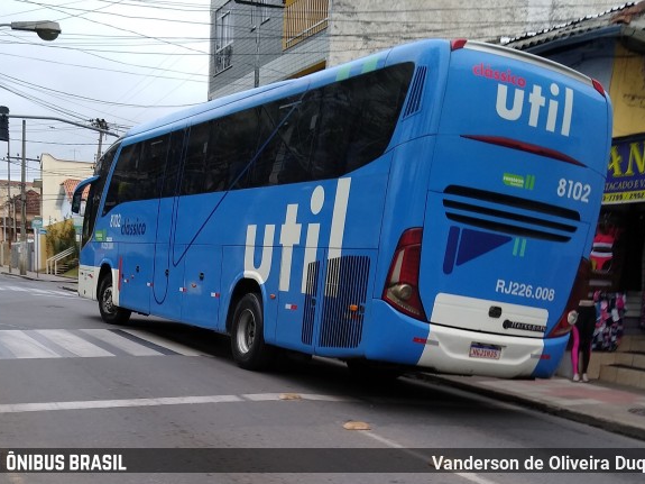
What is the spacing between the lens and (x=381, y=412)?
7.75 meters

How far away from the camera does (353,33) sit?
19776mm

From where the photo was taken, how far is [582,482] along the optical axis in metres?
5.78

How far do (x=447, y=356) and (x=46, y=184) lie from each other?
6272cm

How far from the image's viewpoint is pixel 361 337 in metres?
7.38

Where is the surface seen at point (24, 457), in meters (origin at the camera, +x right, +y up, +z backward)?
(-2.40, -1.73, -5.51)

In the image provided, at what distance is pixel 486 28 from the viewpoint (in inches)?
821

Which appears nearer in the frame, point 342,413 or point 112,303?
point 342,413

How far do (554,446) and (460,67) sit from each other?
156 inches

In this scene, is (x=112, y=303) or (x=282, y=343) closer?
(x=282, y=343)

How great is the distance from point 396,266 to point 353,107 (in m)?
2.09

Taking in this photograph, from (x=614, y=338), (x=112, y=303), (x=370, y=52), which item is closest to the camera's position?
(x=614, y=338)

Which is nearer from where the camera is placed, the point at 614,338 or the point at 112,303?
the point at 614,338

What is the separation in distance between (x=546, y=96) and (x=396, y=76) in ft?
5.39

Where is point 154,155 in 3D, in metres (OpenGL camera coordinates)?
(-3.19, 1.64, -13.00)

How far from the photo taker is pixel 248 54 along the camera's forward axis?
24.6 metres

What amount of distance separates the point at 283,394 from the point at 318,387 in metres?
0.85

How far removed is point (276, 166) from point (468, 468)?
193 inches

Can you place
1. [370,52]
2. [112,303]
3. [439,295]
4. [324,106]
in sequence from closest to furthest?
[439,295], [324,106], [112,303], [370,52]

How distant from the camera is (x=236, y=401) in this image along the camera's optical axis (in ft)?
25.4

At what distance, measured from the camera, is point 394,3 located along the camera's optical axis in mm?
20524

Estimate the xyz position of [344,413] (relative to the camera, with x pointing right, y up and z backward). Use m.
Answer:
(0.24, -1.87, -7.50)

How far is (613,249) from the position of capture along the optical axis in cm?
1183
